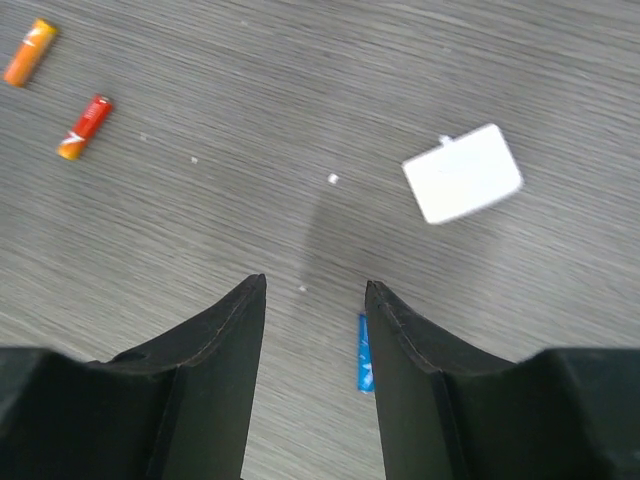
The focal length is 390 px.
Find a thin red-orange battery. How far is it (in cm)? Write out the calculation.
Location: (70, 149)
Edge pixels: (63, 157), (107, 98)
Size in pixels = sqrt((107 - 63)^2 + (157 - 98)^2) = 74 px
Physical size ≈ 4.4 cm
Depth = focal length * physical size / size in pixels = 390 * 4.4 / 74 = 23.2 cm
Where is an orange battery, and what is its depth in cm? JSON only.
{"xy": [38, 39], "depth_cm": 22.1}
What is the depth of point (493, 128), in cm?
18.7
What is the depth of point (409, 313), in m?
0.106
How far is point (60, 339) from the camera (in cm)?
25.1
